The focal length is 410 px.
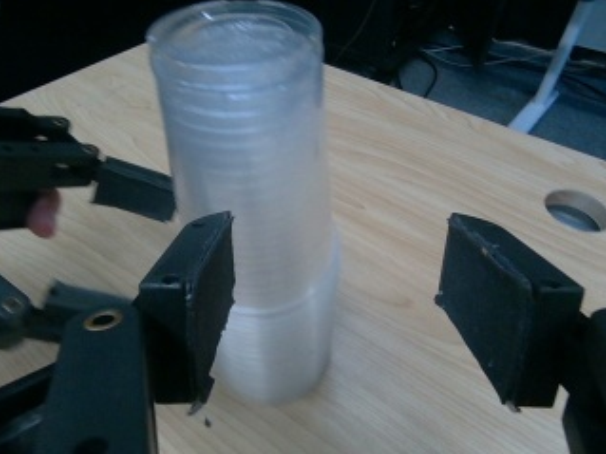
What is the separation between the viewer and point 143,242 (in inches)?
12.38

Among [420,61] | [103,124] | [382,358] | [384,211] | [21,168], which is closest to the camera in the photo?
[21,168]

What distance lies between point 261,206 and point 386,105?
14.12 inches

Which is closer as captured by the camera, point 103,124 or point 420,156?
point 420,156

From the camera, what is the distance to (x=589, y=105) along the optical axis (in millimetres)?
1600

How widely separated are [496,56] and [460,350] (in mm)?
1962

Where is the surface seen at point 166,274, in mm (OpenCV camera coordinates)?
(-23, 8, 71)

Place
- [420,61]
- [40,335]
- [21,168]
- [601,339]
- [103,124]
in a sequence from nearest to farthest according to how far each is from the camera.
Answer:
[601,339], [40,335], [21,168], [103,124], [420,61]

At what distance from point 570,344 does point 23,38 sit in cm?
128.9

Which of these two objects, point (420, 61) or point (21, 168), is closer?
point (21, 168)

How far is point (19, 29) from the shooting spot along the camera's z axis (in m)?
0.994

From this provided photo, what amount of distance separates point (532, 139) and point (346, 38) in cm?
126.1

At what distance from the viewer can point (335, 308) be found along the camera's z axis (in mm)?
275

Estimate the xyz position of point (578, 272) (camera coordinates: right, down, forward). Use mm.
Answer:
(197, 33, 296)

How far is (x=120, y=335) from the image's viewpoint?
62 mm

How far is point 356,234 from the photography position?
321mm

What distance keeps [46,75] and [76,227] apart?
1.010 m

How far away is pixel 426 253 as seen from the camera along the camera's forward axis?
30.8cm

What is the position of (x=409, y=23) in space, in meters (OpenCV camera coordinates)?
(0.448, -0.856, 1.733)

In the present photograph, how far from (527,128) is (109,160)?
157.1cm

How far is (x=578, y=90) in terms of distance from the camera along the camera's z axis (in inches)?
66.14

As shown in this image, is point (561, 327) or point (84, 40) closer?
point (561, 327)

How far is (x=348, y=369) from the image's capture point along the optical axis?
9.68 inches
